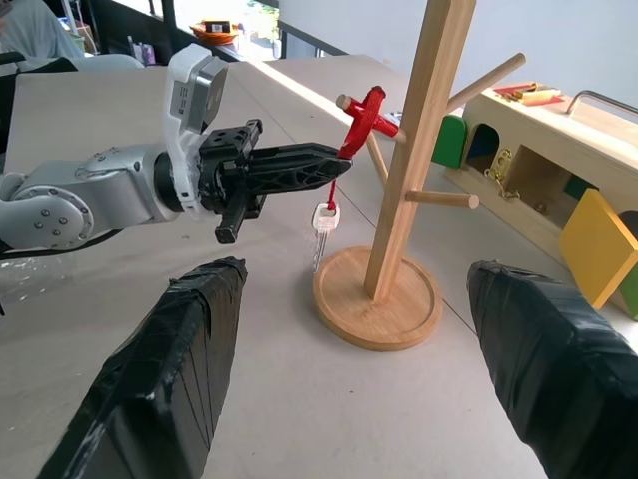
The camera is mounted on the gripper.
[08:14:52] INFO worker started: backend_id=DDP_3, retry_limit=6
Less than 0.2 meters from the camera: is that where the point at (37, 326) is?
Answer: no
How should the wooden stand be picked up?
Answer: Grip the central post and keep it upright.
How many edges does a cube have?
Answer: A cube has 12 edges.
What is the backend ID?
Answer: DDP_3
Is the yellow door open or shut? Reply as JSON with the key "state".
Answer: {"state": "open"}
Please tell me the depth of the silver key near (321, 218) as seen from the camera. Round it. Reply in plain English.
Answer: The silver key near (321, 218) sits 0.32 meters from the camera.
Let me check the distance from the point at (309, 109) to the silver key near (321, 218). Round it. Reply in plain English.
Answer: The distance from the point at (309, 109) to the silver key near (321, 218) is 0.48 meters.
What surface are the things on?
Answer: They are on a flat, light grey or beige tabletop.
